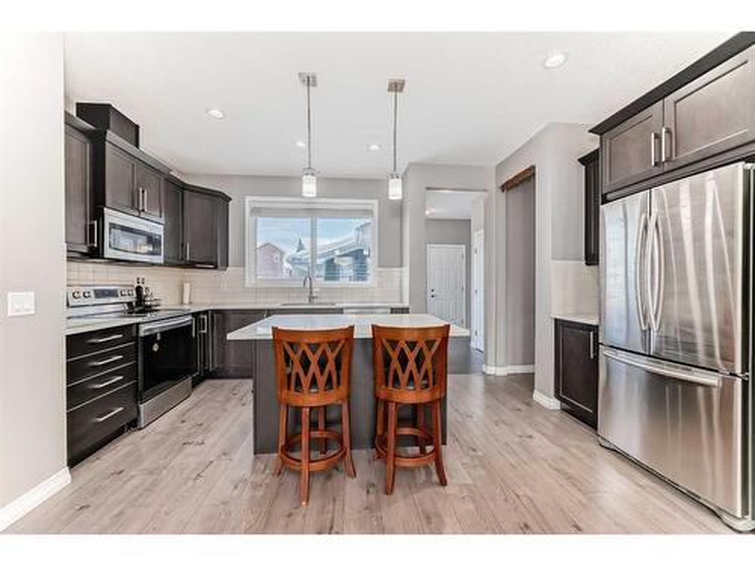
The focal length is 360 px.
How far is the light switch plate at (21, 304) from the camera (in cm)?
185.4
